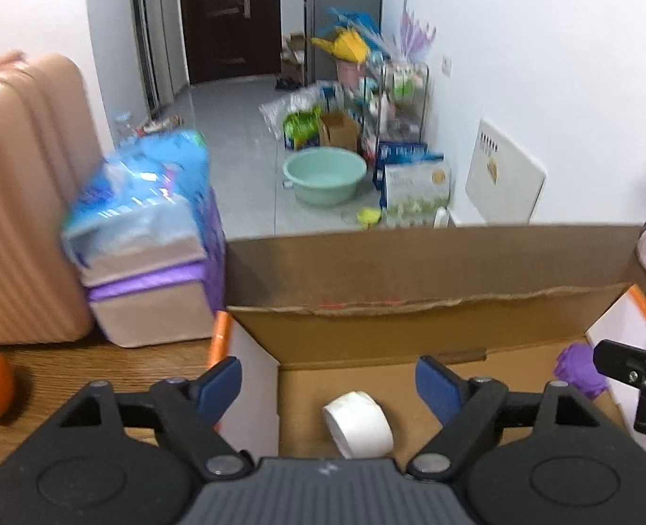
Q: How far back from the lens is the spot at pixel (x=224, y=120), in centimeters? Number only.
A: 274.5
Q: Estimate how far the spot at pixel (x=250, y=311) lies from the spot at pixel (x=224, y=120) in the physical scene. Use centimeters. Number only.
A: 293.3
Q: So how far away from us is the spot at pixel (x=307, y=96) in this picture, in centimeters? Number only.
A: 225.4
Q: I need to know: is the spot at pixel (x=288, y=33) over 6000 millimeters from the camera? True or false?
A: False.
